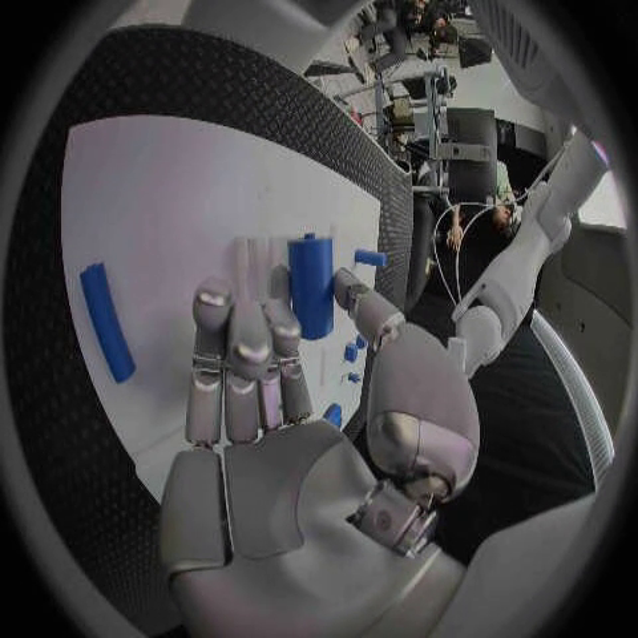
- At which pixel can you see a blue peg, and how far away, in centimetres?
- column 313, row 286, 13.4 centimetres
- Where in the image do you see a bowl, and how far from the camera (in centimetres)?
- I don't see a bowl.
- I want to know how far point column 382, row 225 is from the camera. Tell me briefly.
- The range from the camera to point column 382, row 225 is 32.6 centimetres.
